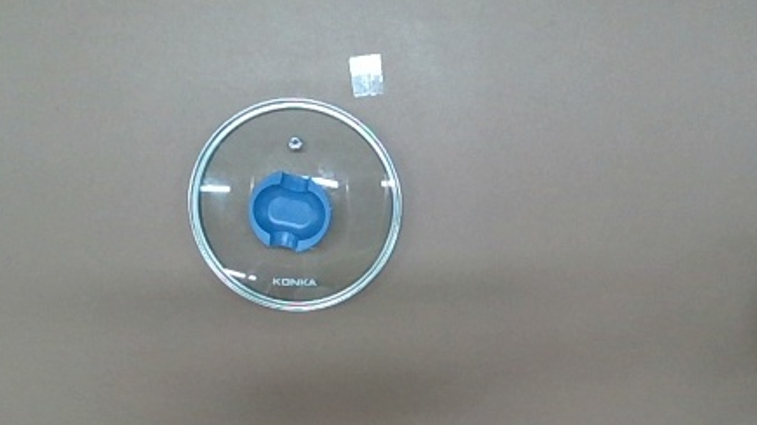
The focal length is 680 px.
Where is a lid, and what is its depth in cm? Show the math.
Position in the image: (296, 204)
Edge pixels: (190, 205), (401, 205)
Apparent size = 401 - 190 = 211 px
True size: about 16.9 cm
Depth = focal length * true size / apparent size = 680 * 16.9 / 211 = 54.5 cm
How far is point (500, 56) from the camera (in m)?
0.52
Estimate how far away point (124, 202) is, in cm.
54.2
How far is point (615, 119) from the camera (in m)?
0.54
